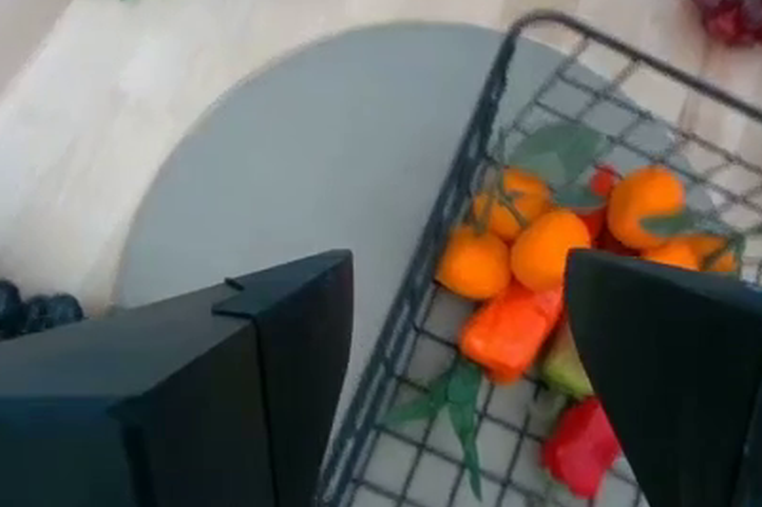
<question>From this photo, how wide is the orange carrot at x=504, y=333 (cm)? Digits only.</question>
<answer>3.7</answer>
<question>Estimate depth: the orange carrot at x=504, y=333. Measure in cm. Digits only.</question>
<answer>32.2</answer>
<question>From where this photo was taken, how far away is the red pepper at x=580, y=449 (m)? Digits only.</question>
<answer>0.322</answer>
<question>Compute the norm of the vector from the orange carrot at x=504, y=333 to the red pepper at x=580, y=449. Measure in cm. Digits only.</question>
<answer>7.4</answer>
